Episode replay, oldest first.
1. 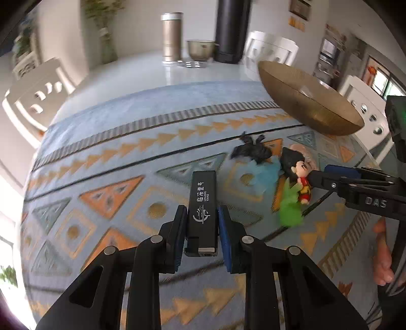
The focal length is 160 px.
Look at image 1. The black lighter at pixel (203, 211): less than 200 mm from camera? Yes
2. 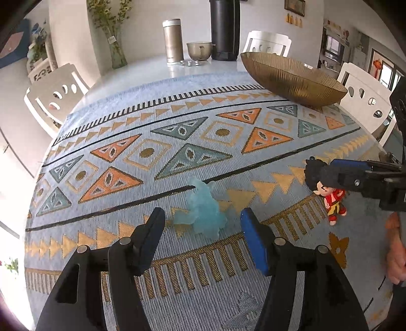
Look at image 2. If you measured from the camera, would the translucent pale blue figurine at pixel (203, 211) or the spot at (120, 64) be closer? The translucent pale blue figurine at pixel (203, 211) is closer.
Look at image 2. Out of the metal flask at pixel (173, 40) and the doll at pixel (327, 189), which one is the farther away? I'd go with the metal flask.
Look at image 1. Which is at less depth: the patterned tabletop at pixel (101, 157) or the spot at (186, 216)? Looks like the spot at (186, 216).
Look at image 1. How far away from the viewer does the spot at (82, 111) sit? The spot at (82, 111) sits about 244 mm away.
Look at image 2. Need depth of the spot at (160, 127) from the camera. 211 mm, roughly.
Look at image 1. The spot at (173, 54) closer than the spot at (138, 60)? Yes
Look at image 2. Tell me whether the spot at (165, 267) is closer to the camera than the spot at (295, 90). Yes
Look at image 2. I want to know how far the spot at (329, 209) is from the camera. Approximately 113 mm.
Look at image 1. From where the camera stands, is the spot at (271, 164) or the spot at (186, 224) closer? The spot at (186, 224) sits closer.
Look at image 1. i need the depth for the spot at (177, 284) 99 mm.
